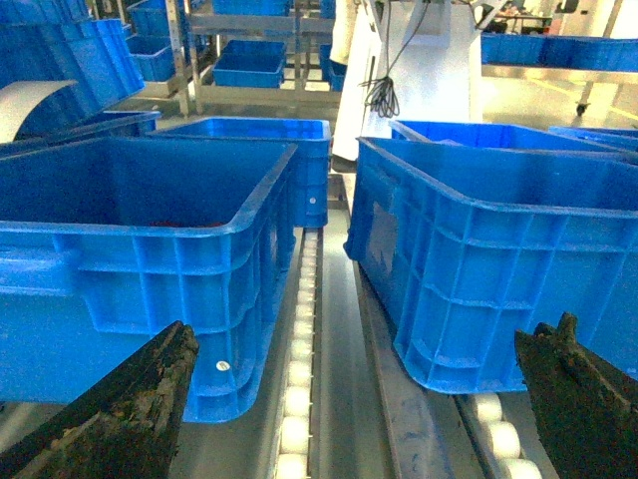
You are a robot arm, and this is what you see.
[INFO] the blue box near x=477, y=243 range from camera: 28.0 cm
[INFO] side offset the blue box near x=477, y=243: right: 9.3 cm
